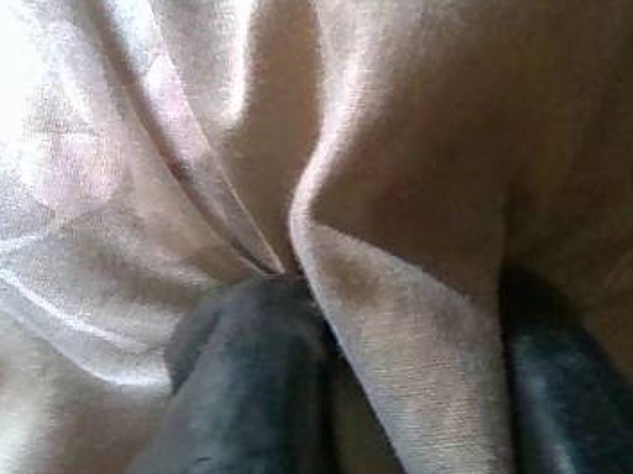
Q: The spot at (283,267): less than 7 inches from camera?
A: Yes.
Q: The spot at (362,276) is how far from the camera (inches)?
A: 2.8
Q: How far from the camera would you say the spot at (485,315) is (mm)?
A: 71
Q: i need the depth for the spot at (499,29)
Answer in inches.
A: 2.5
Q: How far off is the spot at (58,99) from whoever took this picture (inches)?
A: 3.7
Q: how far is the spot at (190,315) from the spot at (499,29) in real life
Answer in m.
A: 0.047
